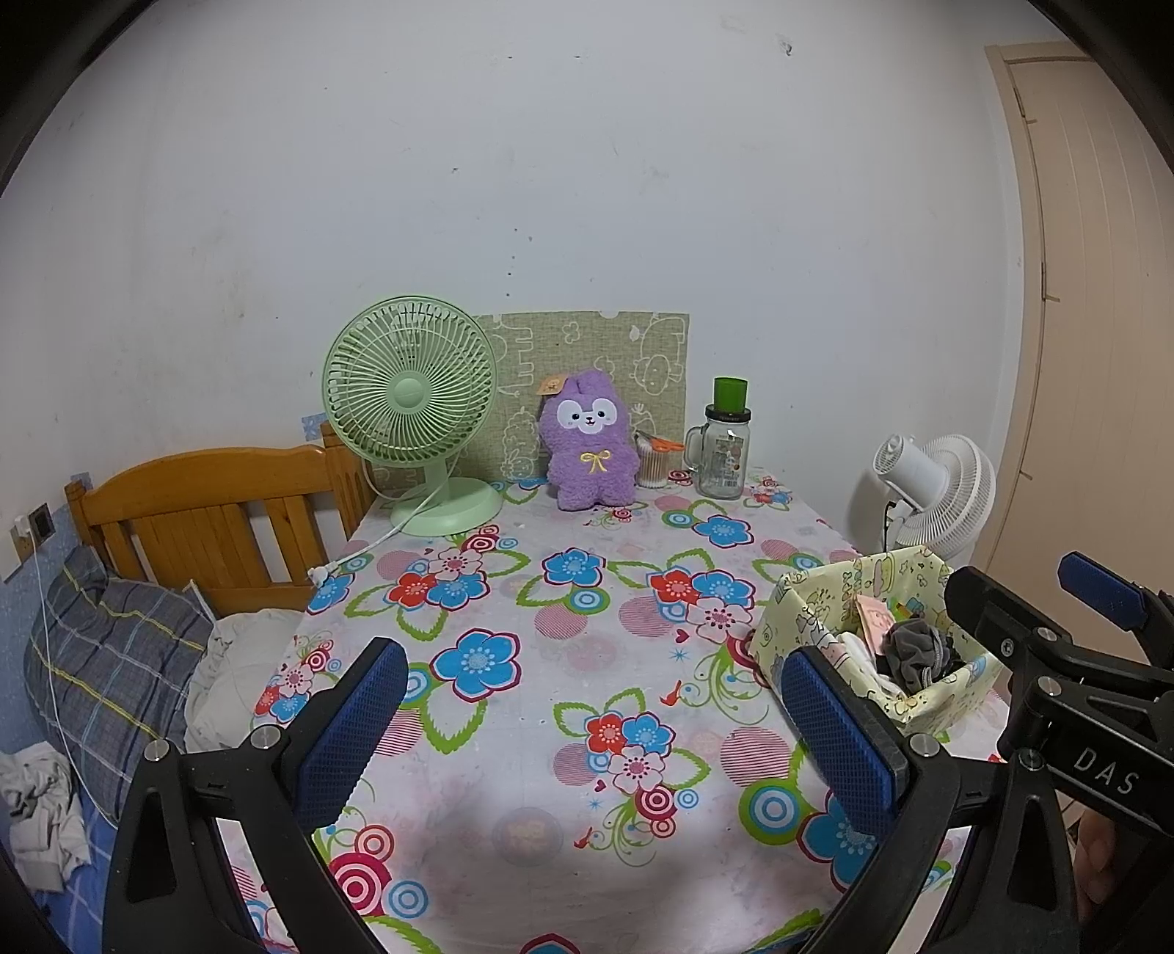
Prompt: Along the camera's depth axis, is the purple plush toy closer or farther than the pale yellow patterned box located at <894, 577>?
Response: farther

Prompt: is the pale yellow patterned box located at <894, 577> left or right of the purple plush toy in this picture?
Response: right

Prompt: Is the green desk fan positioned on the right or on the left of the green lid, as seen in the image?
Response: left

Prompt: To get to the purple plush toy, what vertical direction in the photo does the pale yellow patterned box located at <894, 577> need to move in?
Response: up

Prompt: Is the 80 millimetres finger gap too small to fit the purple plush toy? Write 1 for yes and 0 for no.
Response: 1

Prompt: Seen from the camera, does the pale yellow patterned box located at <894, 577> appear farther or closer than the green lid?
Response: closer

